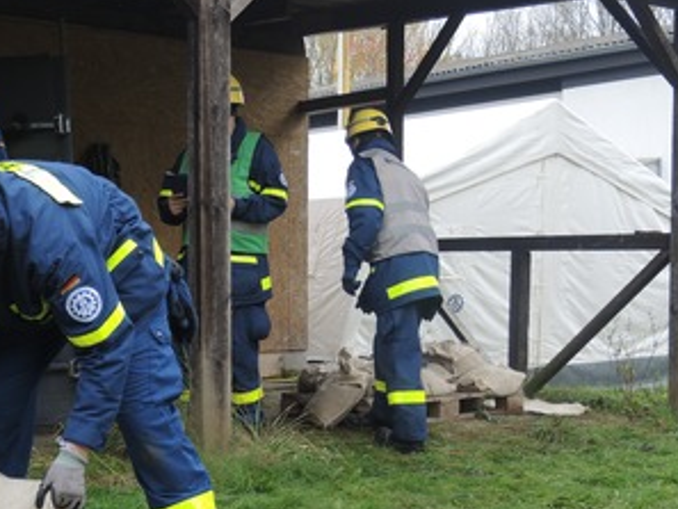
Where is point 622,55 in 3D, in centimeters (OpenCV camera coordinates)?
(447, -312, 2320)

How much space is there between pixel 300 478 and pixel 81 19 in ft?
15.1

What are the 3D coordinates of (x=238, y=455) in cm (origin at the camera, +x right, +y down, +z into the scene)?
(-53, 106, 760)

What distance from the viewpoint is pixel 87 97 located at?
35.3 feet

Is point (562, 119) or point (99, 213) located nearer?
point (99, 213)

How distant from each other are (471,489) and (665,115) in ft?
53.7

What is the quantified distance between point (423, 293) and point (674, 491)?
2.08 metres

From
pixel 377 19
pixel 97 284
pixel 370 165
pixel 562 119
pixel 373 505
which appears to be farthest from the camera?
pixel 562 119

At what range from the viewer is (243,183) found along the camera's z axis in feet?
28.9

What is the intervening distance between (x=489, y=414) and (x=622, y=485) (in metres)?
2.82

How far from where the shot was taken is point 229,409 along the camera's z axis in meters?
7.67

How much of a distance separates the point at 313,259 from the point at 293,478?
20.1 ft

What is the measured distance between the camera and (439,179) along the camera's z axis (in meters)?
13.6

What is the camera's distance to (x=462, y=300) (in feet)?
45.0

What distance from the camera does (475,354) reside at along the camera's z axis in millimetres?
10749

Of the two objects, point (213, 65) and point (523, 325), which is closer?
point (213, 65)

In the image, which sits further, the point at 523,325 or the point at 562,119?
the point at 562,119

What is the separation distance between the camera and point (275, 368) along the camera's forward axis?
11803 mm

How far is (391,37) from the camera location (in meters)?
11.7

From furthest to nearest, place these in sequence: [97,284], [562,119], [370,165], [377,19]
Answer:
1. [562,119]
2. [377,19]
3. [370,165]
4. [97,284]

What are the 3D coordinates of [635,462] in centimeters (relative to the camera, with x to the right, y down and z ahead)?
(174, 122, 844)

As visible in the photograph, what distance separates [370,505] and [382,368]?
6.41ft

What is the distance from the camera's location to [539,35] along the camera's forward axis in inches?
1988
